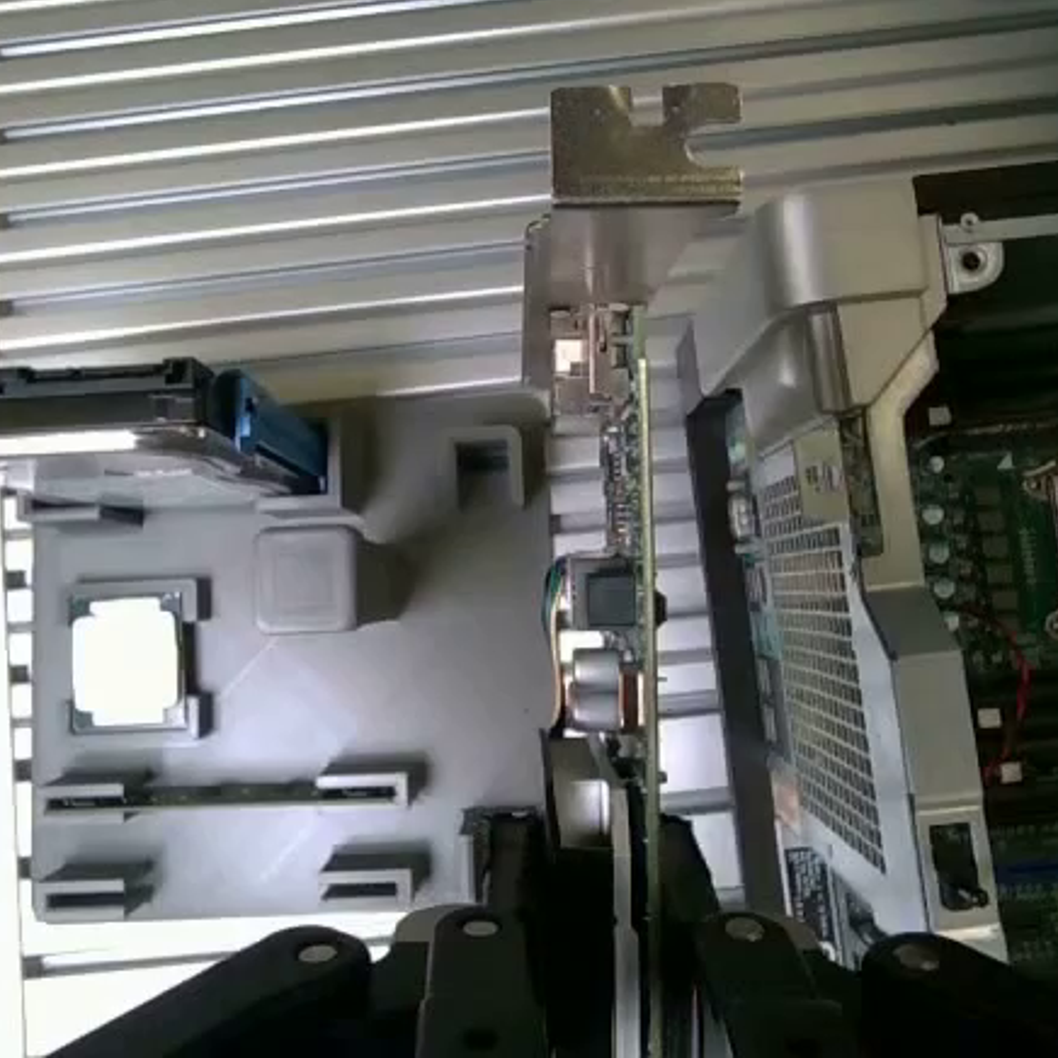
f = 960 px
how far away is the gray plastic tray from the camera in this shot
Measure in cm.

39.3

